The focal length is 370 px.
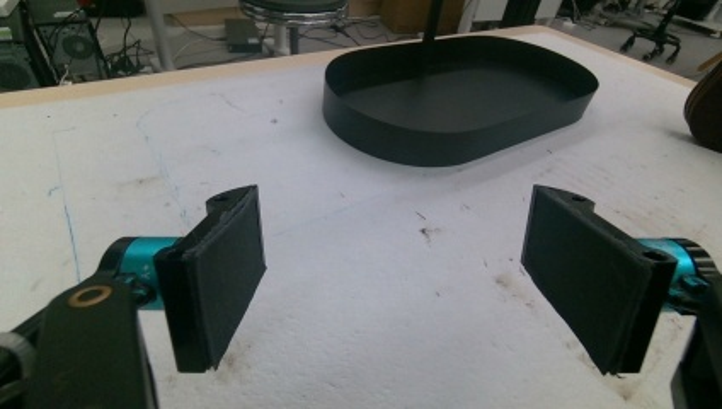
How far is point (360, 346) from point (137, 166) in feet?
0.609

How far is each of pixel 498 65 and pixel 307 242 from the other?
0.360 metres

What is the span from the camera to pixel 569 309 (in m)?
0.089

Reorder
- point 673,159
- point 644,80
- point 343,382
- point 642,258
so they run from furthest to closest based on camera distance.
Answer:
point 644,80 → point 673,159 → point 343,382 → point 642,258

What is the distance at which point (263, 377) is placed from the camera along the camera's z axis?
5.91 inches

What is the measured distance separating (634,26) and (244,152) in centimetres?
386.0

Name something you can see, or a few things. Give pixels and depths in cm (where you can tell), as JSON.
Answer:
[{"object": "brown case", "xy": [705, 109]}, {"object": "tray", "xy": [460, 106], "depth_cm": 35.4}]

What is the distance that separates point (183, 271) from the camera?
65 millimetres

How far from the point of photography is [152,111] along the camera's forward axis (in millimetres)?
291

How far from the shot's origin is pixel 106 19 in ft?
6.590

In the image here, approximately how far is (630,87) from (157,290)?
55.2 cm

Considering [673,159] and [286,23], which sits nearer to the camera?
[673,159]

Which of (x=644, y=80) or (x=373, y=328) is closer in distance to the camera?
(x=373, y=328)

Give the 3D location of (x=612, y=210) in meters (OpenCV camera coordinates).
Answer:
(0.177, 0.004, 0.259)

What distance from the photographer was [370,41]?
2.321 m

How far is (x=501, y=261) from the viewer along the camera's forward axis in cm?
21.2

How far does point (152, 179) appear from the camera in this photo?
0.759 feet

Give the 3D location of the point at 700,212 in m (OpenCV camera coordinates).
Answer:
(0.249, 0.005, 0.269)
